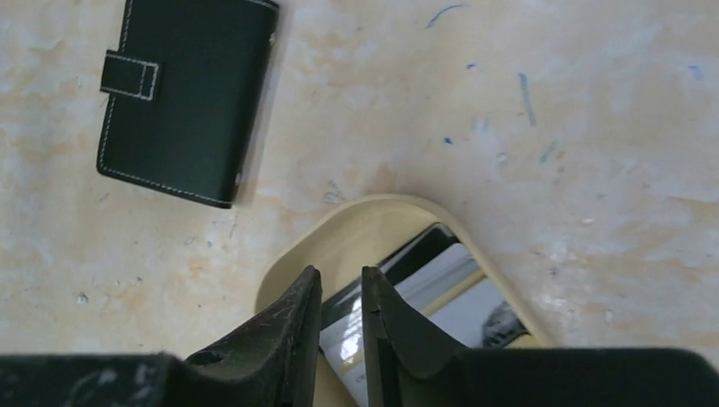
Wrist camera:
* **the surface at (x=273, y=310)–the surface at (x=119, y=129) distance (millimetres):** 167
* **camera-to-surface at (x=273, y=310) distance (millimetres):** 100
* **the surface at (x=119, y=129) distance to camera (millimetres):** 217
* **the surface at (x=395, y=389) camera depth (millimetres):** 66
* **the surface at (x=499, y=310)/the surface at (x=139, y=268) closer to camera:** surface at (x=499, y=310)
